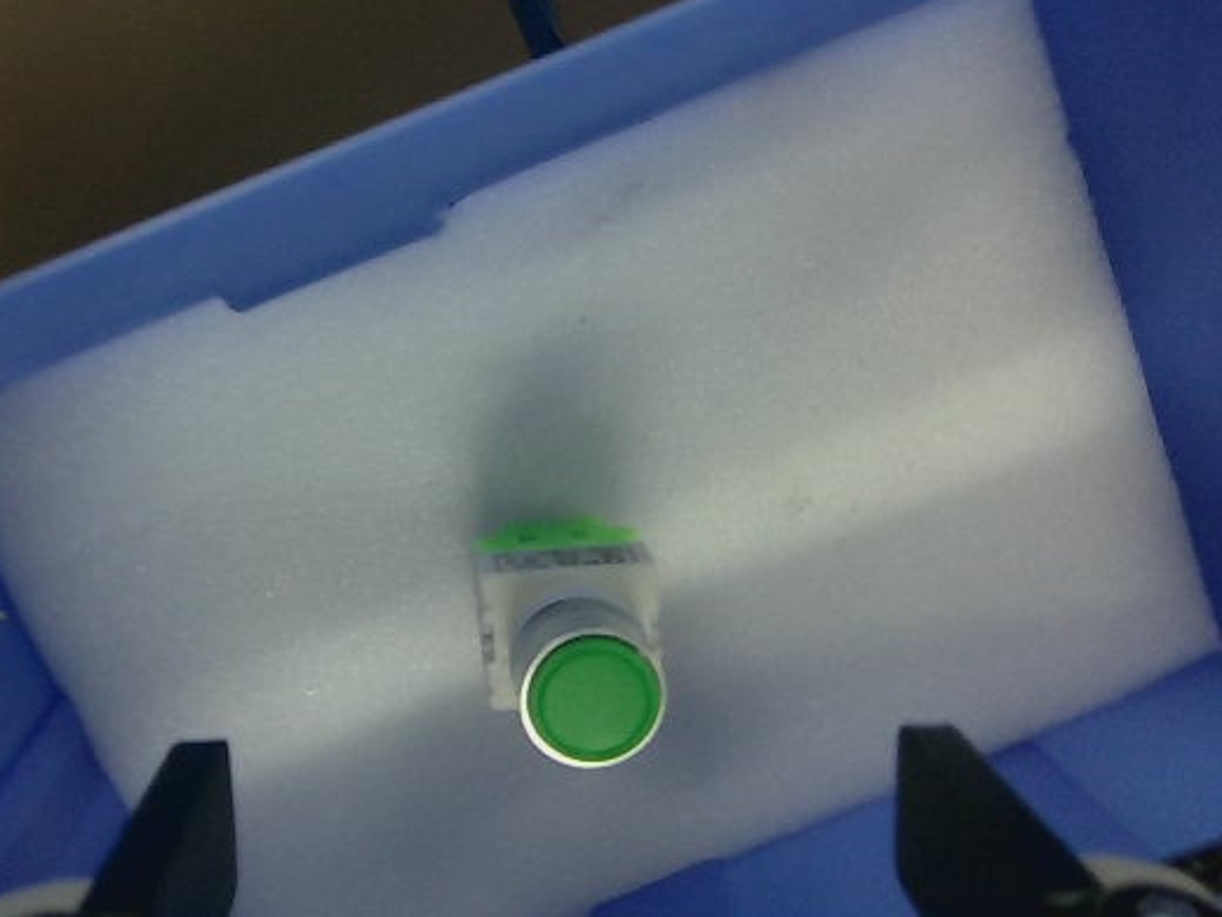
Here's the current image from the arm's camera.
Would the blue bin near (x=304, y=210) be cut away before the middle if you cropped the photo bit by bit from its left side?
yes
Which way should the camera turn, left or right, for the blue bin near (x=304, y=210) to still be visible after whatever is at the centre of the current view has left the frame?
left
